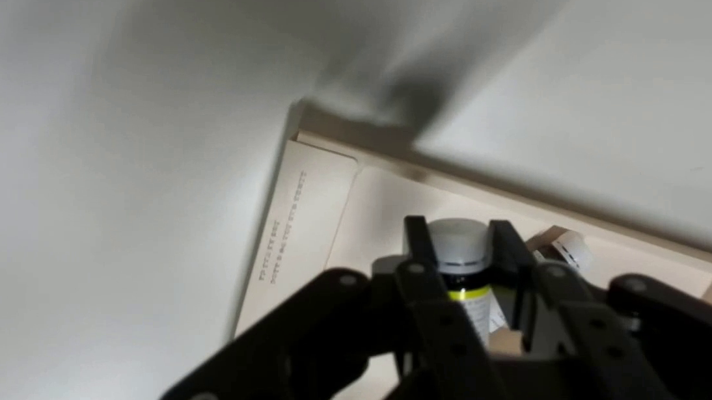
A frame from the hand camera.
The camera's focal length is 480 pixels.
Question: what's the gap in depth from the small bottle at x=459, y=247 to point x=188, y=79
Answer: 8.3 cm

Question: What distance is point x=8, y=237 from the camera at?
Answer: 25.7 cm

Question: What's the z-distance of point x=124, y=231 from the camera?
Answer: 26.1 cm

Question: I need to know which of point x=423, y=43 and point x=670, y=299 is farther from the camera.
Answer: point x=423, y=43

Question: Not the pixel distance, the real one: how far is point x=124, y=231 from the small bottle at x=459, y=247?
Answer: 19.1 cm

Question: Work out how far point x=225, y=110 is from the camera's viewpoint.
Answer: 24.2 cm

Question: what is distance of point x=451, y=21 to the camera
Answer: 23.5 cm

